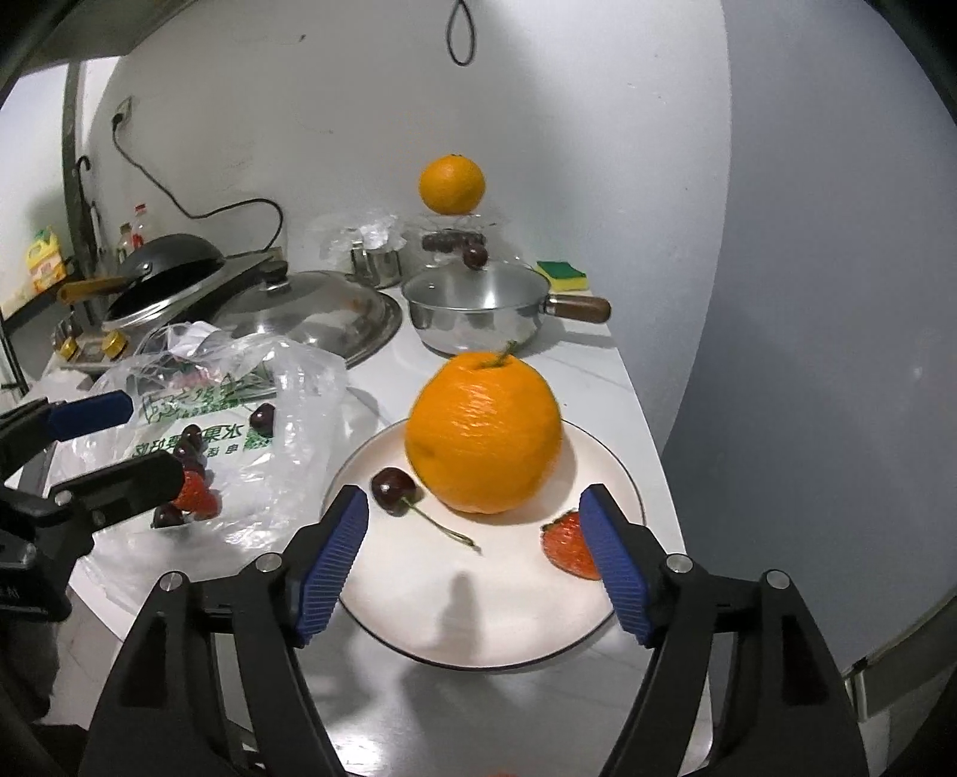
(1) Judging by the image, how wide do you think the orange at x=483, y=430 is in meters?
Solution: Maybe 0.083 metres.
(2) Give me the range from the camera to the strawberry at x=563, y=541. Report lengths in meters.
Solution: Roughly 0.175 metres from the viewpoint.
